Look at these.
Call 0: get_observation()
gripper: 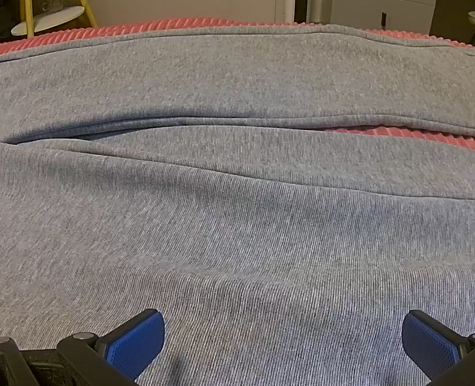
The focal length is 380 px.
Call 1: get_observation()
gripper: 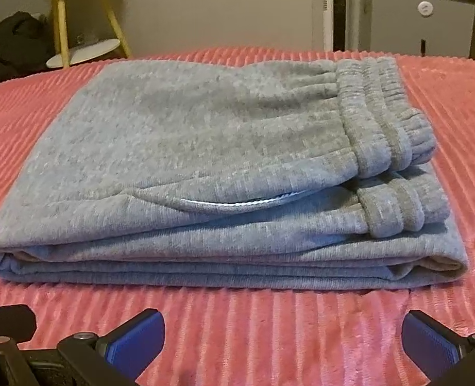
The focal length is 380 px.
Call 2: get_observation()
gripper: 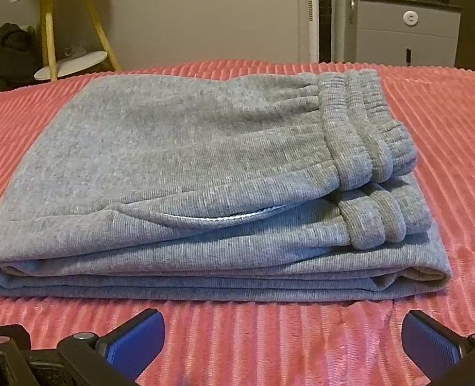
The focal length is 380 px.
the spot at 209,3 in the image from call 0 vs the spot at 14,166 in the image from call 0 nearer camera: The spot at 14,166 in the image from call 0
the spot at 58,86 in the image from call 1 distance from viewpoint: 0.596 meters
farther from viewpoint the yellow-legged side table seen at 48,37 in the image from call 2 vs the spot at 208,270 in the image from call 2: The yellow-legged side table seen at 48,37 in the image from call 2
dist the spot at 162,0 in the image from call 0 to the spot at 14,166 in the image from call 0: 1.874 meters
